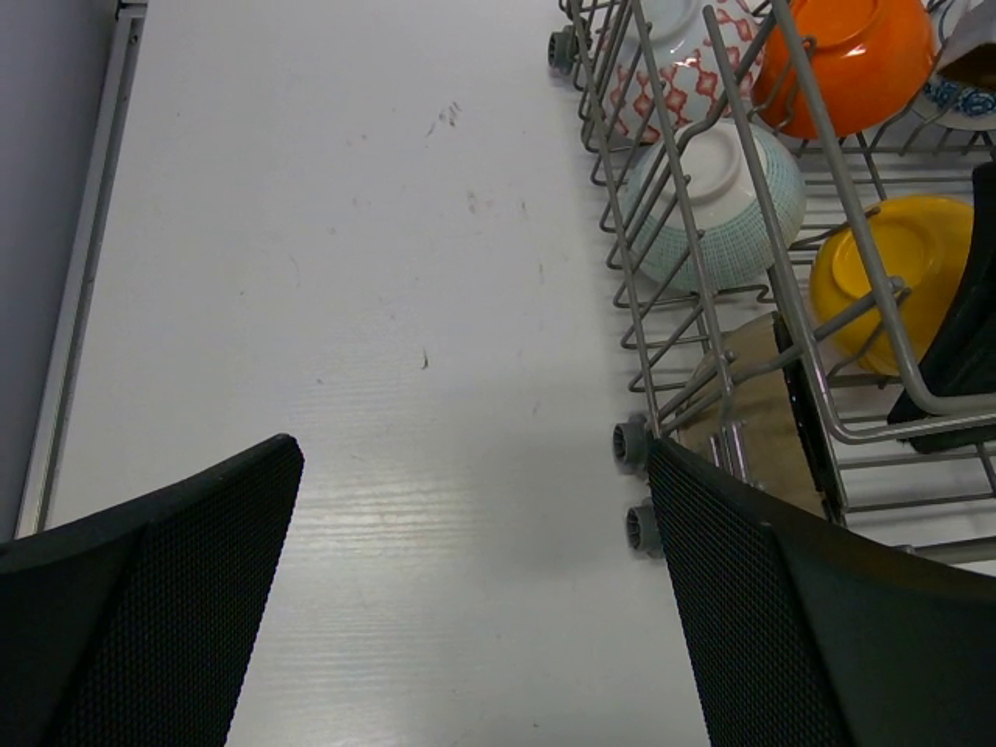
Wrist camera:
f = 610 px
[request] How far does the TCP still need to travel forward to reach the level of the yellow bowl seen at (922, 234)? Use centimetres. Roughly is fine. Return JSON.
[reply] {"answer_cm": 19}
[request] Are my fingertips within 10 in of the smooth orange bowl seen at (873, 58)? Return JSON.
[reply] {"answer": false}
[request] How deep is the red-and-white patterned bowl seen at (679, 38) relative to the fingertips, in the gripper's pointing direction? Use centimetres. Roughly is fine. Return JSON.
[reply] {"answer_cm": 32}
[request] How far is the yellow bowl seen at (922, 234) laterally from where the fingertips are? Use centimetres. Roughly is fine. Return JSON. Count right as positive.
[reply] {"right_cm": 24}
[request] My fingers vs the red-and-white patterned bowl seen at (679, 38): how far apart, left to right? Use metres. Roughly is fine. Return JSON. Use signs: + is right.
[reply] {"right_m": 0.12}
